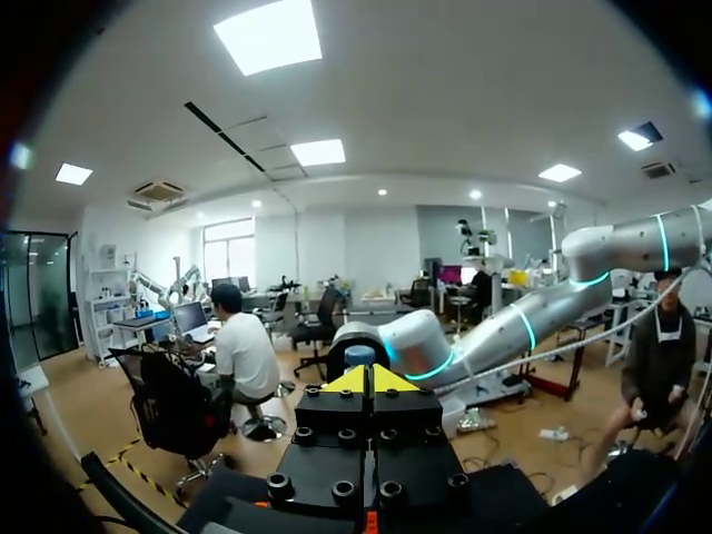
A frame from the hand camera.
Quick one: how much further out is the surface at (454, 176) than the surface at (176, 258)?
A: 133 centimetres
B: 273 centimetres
A
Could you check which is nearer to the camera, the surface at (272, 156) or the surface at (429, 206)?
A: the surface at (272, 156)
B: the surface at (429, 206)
A
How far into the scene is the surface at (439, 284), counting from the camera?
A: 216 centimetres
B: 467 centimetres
B
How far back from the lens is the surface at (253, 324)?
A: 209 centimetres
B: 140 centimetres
B
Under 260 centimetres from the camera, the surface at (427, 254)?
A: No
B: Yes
A
